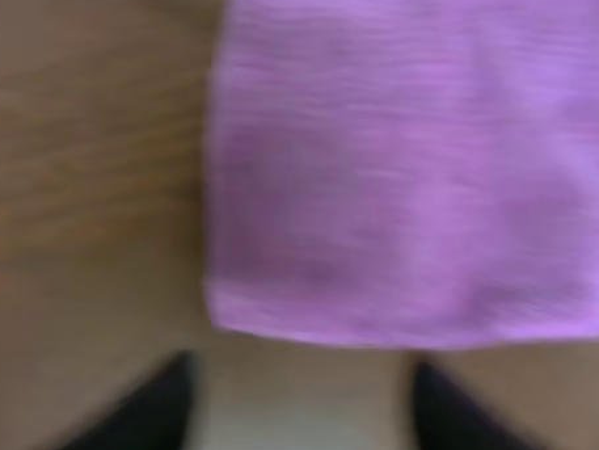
- Please determine whether the spot at x=139, y=4 is closer to the camera than the spot at x=222, y=358. (yes/no)
- no
- Estimate depth: the spot at x=365, y=185. Round it. Tell me briefly.
- Looks like 0.23 m.
- Could you estimate how far the spot at x=564, y=118 is from the camera? Round it. Answer in a sentence.
- Its depth is about 0.26 m.
- Checking: how far is the spot at x=207, y=84 from my camera right now? Round it. Tell me briefly.
- Close to 0.23 m.
